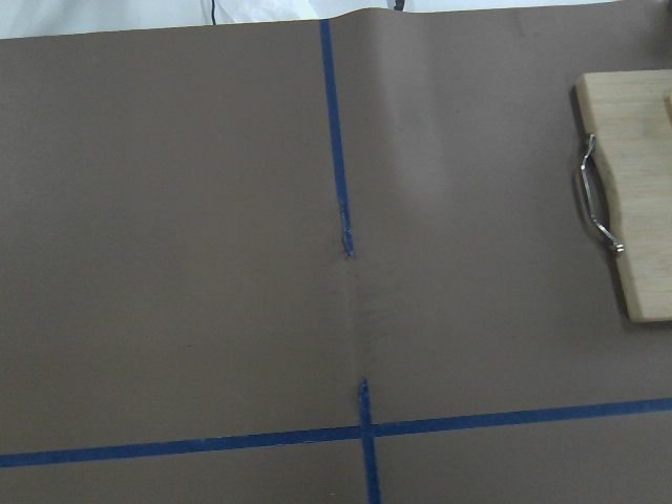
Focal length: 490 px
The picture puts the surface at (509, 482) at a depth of 390 mm.
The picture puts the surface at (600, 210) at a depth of 447 mm.
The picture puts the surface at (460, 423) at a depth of 401 mm.
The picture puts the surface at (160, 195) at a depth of 451 mm.
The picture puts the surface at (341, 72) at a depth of 485 mm.
